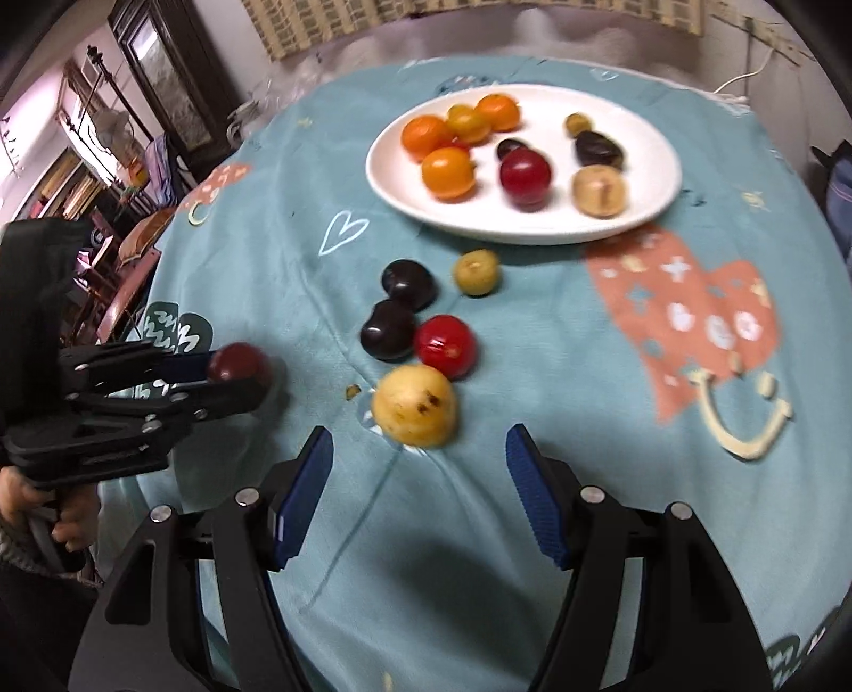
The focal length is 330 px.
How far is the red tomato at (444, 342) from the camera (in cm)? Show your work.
Physical size ≈ 3.1 cm
Opposite edges: (419, 328), (475, 361)
Size in the image = √((475 - 419)² + (361 - 328)²) = 65 px
Distance = focal length · physical size / size in the image = 330 · 3.1 / 65 = 15.7 cm
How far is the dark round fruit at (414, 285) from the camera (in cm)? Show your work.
Physical size ≈ 3.4 cm
Opposite edges: (384, 269), (435, 297)
Size in the image = √((435 - 384)² + (297 - 269)²) = 58 px
Distance = focal length · physical size / size in the image = 330 · 3.4 / 58 = 19.3 cm
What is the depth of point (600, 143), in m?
0.192
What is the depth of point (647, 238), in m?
0.173
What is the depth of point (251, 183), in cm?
35.2
